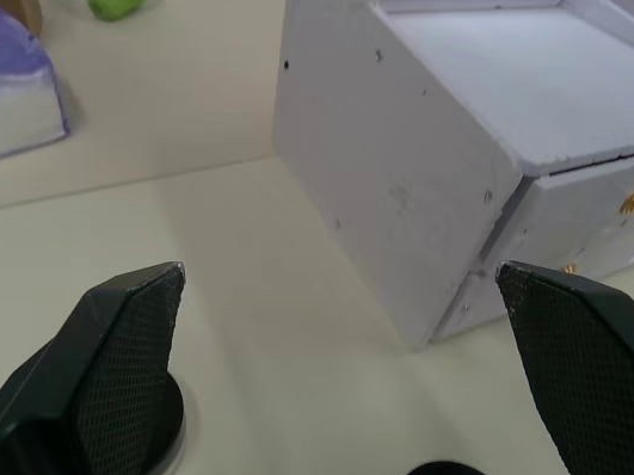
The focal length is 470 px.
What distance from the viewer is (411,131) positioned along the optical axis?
20.2 centimetres

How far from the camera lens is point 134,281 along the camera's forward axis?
0.081 m

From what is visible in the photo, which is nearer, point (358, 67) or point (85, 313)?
point (85, 313)

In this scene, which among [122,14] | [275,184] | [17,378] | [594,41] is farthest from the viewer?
[122,14]

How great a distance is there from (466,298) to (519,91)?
9.4 cm

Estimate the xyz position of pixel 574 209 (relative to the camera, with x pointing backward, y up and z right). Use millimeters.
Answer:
(-191, 11, 104)

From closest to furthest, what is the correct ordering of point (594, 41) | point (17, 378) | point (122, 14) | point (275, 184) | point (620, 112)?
1. point (17, 378)
2. point (620, 112)
3. point (594, 41)
4. point (275, 184)
5. point (122, 14)

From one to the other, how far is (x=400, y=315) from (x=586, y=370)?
177mm

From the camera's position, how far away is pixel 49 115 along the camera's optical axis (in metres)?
0.304

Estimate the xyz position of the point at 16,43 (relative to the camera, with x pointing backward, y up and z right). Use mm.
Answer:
(-302, 131, -203)

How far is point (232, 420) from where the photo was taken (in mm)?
211

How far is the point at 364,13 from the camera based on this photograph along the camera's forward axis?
21.3 cm

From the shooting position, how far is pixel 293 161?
0.323 m

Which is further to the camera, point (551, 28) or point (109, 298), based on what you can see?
point (551, 28)

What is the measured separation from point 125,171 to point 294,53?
0.141 meters

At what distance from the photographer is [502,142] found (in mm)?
165

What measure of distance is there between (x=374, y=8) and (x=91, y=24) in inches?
14.17

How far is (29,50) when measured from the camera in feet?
0.985

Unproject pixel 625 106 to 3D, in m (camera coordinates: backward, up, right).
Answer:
(-0.208, 0.058, 0.136)

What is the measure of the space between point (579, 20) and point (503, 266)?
25.3 cm

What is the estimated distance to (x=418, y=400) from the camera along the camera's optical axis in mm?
230

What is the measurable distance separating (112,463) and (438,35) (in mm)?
236
